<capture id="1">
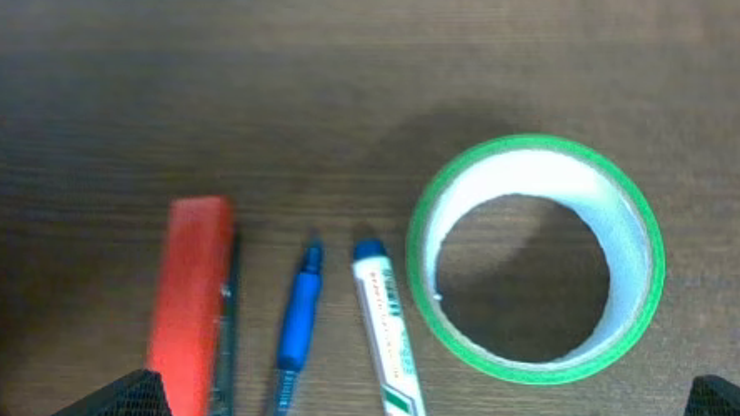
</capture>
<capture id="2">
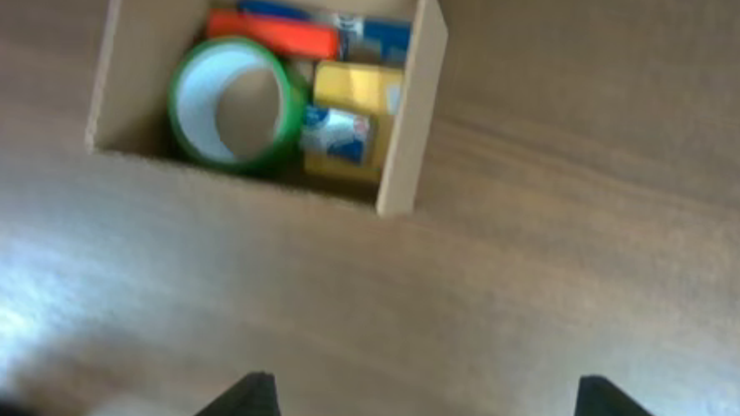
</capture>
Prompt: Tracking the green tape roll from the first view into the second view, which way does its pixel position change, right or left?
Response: left

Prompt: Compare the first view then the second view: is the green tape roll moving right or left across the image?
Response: left

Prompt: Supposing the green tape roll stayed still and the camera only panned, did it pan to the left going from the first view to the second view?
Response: no

